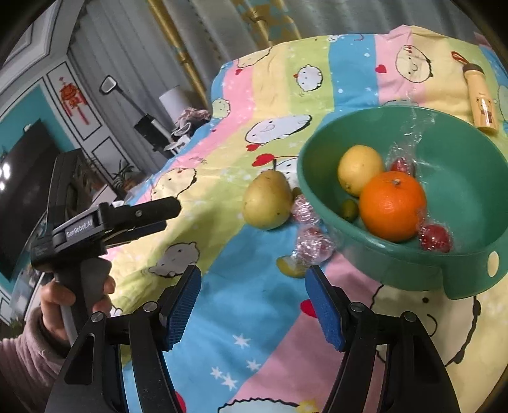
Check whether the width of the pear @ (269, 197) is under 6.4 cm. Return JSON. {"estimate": true}
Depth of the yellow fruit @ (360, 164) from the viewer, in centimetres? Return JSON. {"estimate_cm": 16.6}
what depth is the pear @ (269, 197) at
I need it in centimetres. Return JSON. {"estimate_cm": 18.9}
